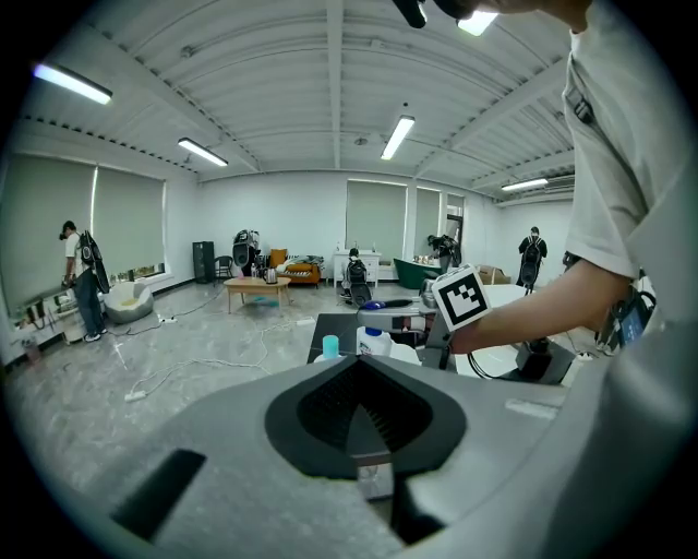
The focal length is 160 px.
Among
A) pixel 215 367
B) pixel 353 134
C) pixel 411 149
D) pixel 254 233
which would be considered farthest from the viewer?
pixel 254 233

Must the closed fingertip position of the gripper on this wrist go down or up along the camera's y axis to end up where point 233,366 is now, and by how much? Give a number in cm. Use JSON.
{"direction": "down", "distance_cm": 74.2}

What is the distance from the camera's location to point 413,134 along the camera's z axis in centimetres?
222.5

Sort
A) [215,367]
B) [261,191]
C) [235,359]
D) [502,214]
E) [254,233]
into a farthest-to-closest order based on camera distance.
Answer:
[502,214]
[261,191]
[254,233]
[235,359]
[215,367]

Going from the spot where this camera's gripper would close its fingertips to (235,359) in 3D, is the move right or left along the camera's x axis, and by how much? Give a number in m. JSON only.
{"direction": "left", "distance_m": 1.113}

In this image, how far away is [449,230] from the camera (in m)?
4.46

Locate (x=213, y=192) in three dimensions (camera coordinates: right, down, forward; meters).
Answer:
(-3.795, -2.271, 3.383)

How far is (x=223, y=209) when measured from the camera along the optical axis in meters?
3.52

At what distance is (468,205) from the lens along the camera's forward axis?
4061mm

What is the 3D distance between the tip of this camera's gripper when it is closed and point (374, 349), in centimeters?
15.9

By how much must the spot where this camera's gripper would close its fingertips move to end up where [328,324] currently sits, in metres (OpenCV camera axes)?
(-0.094, 0.115, 0.451)

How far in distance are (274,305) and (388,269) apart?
2.90 meters

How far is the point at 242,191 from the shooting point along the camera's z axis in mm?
3518

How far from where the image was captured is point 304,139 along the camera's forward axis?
248.9 centimetres

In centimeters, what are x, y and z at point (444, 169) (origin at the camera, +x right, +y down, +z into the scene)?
(223.6, -263.6, 335.7)

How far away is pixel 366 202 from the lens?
3.97 metres

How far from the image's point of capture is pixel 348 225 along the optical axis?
4.04m

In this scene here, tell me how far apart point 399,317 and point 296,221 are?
4.17 metres

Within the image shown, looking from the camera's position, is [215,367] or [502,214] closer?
[215,367]

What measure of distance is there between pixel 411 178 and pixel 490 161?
1.97 meters

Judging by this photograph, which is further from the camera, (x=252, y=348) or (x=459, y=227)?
(x=459, y=227)

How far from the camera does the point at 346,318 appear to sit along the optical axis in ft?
1.99

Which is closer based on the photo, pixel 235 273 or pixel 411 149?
pixel 411 149

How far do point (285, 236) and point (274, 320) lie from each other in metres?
2.50

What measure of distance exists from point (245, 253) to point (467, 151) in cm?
469.7

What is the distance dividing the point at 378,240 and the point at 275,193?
9.509 feet

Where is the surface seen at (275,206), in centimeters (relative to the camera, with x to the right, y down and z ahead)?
(-194.6, -173.6, 371.3)
